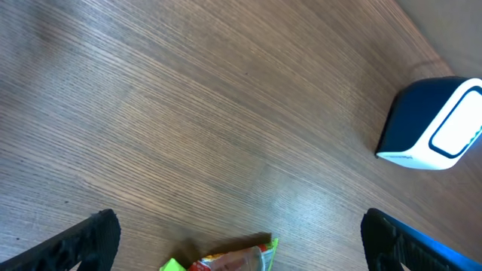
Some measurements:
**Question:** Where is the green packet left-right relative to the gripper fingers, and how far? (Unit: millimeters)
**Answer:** 14 mm right

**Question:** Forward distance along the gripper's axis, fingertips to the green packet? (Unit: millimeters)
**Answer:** 113 mm

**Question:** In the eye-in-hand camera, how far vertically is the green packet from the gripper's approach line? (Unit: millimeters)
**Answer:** 170 mm down

